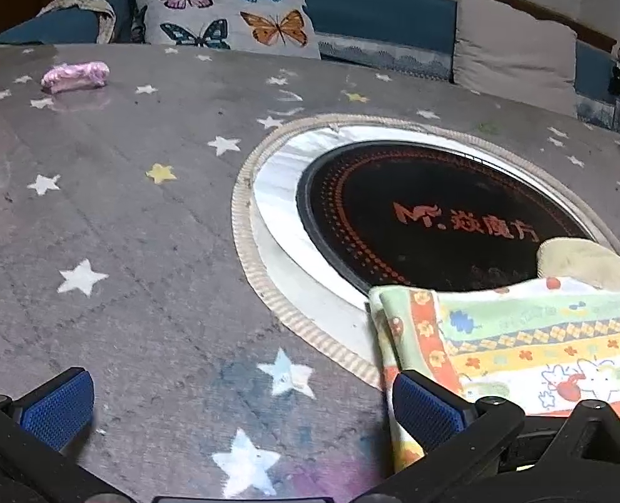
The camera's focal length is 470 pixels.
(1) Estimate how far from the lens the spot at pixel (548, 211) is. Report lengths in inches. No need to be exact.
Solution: approx. 13 in
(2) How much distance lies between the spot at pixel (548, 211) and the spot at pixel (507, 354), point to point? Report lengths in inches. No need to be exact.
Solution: approx. 8 in
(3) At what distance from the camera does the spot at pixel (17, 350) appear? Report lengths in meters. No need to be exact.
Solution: approx. 0.16 m
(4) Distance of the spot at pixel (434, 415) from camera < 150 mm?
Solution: yes
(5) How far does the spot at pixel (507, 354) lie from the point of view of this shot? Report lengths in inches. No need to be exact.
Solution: approx. 7 in
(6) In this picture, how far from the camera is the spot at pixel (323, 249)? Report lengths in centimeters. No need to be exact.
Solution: approx. 25 cm
